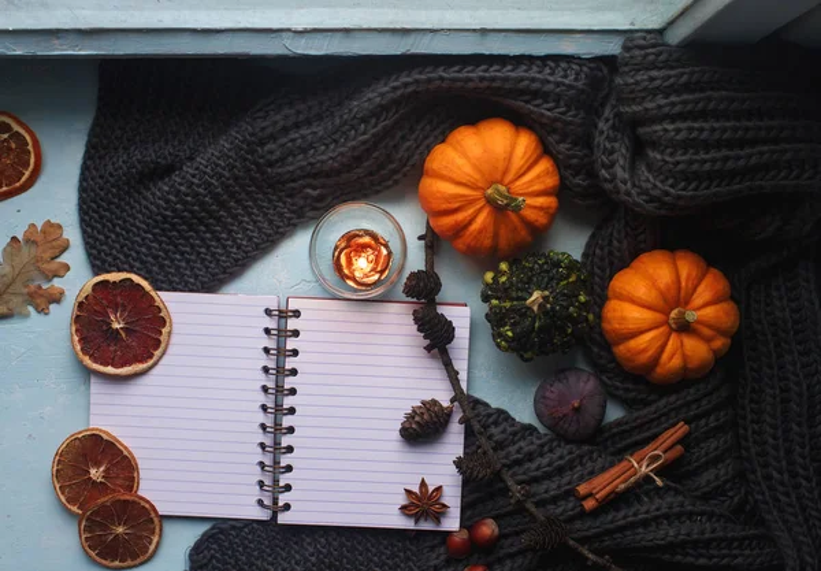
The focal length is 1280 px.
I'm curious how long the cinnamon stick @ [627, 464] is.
8.5 centimetres
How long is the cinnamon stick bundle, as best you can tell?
8.4 centimetres
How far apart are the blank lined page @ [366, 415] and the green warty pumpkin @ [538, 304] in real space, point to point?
14.5 centimetres
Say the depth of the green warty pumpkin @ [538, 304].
80.4 centimetres
